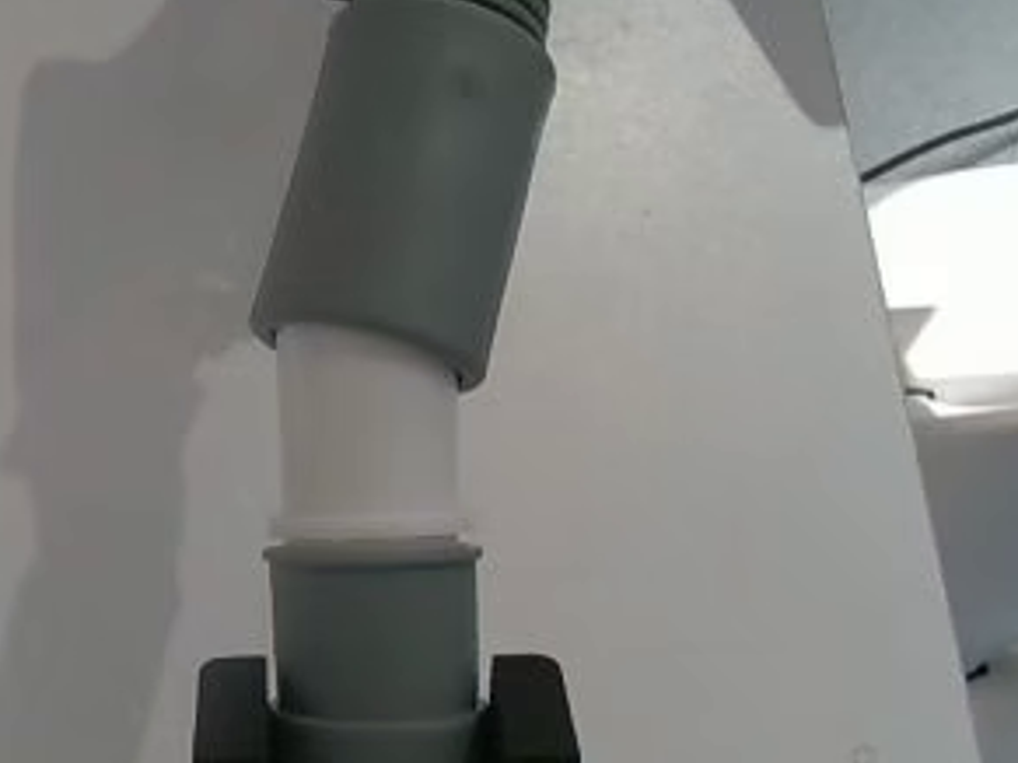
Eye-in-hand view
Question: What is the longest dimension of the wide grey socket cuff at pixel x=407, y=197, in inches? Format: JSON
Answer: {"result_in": 1.6}

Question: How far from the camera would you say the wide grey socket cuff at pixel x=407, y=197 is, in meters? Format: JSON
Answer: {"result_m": 0.165}

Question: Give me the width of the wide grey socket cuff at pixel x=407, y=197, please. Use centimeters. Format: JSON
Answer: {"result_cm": 2.8}

